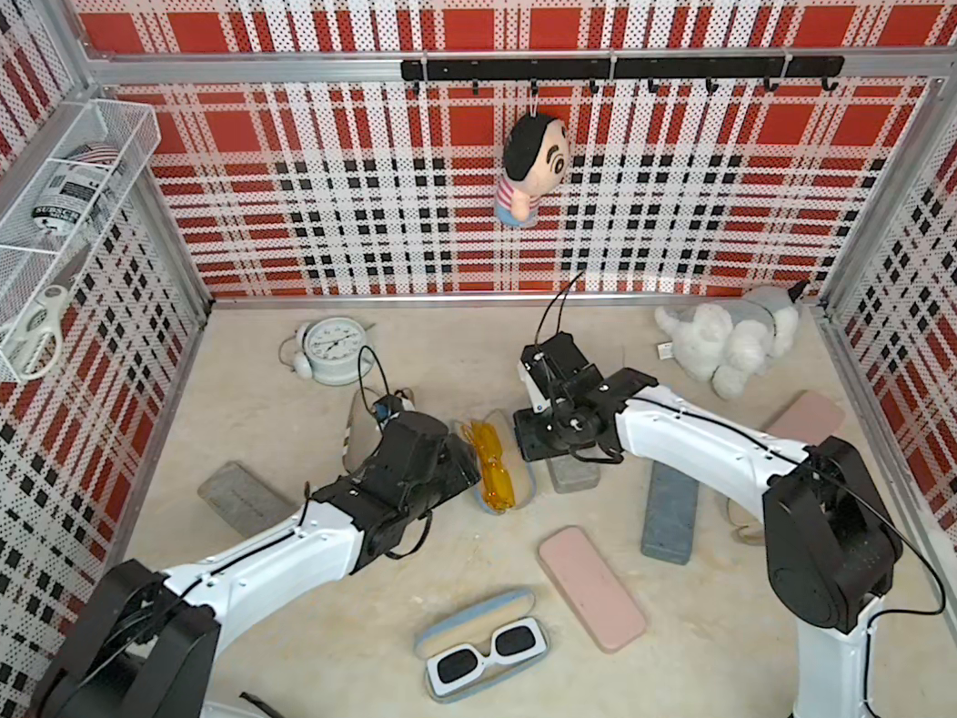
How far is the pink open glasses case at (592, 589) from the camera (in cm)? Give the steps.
Real span ≈ 18.6 cm
Edge pixels: (550, 528), (635, 650)
Span in pixels = √((635 - 550)² + (650 - 528)²) = 149 px
Focal length ≈ 670 px
Depth = focal length · real span / span in pixels = 670 · 18.6 / 149 = 83.6 cm
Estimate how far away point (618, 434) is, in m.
0.668
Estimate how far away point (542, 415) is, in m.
0.834
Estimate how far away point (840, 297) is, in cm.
123.4
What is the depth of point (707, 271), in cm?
125.6
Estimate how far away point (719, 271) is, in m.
1.250
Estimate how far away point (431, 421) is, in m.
0.718
